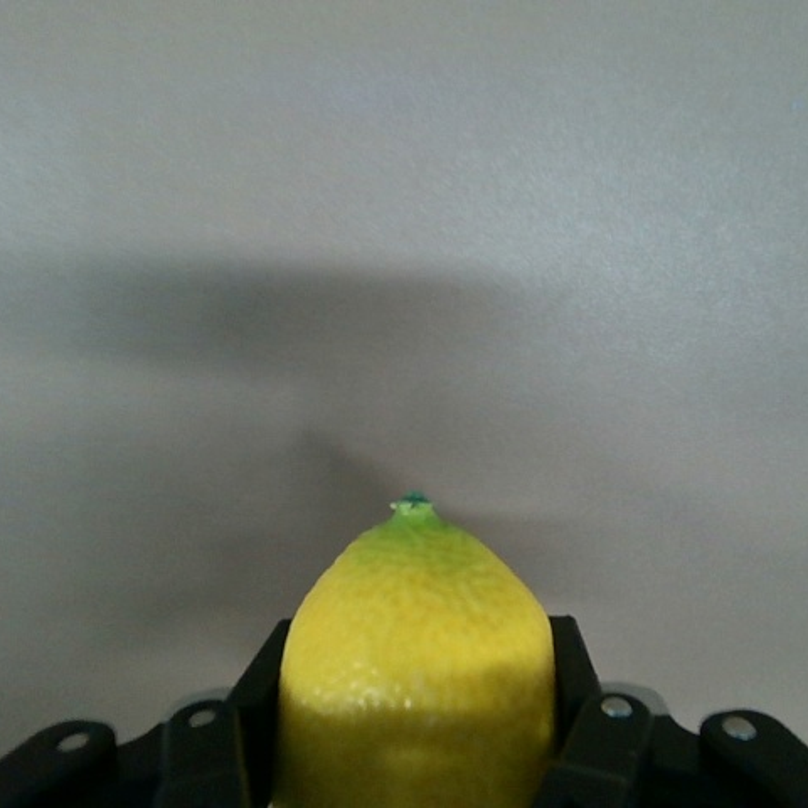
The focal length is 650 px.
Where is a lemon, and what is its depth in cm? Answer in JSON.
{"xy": [419, 669], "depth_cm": 11.5}
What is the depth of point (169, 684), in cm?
22.5
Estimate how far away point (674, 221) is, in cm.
19.8
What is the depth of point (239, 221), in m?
0.20
